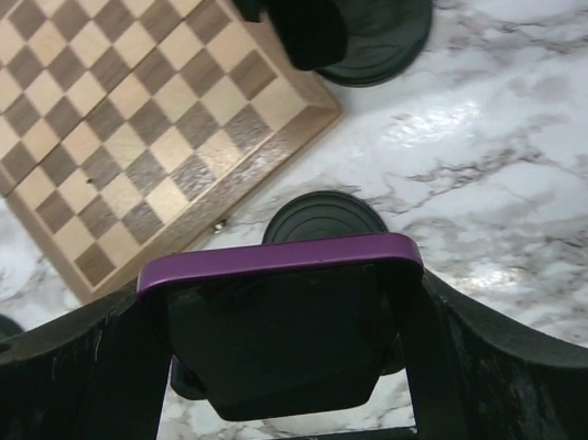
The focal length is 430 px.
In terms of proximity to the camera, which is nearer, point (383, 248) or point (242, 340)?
point (383, 248)

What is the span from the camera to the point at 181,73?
355 mm

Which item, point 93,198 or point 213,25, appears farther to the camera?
point 93,198

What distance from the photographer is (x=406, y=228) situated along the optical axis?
0.353 metres

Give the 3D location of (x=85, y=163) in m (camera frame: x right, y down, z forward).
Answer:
(-0.183, -0.050, 0.381)

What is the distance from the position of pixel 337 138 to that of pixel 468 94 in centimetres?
10.9

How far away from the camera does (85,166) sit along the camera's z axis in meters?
0.381

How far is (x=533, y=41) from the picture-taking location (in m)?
0.320

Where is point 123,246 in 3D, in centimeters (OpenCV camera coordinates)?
(-14.8, 2.3, 38.1)

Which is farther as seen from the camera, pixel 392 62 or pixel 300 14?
pixel 392 62

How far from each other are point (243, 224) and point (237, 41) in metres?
0.152

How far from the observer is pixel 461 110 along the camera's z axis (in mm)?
336

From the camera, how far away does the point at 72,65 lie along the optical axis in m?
0.375

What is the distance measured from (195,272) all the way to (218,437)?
360 millimetres

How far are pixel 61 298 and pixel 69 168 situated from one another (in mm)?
134

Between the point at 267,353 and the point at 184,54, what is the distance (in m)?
0.292

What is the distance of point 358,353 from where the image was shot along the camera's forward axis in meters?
0.143

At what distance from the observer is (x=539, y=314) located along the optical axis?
33.8 centimetres

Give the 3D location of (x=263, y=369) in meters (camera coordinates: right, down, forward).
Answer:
(-0.010, 0.050, 0.145)

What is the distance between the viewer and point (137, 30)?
360mm

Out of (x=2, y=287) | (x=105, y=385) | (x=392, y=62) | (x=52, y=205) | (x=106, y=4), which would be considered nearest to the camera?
(x=105, y=385)

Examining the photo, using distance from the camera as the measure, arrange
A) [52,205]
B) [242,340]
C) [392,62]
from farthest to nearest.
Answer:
1. [52,205]
2. [392,62]
3. [242,340]

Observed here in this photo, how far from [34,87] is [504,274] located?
433 mm
